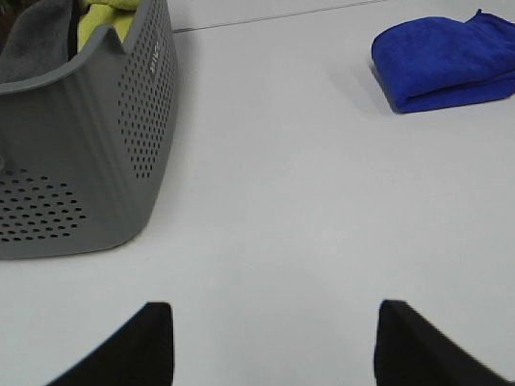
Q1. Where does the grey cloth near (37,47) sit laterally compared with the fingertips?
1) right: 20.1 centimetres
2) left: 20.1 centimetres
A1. 2)

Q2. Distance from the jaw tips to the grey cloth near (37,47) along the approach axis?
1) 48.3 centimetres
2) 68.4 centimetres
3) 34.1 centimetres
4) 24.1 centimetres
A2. 3)

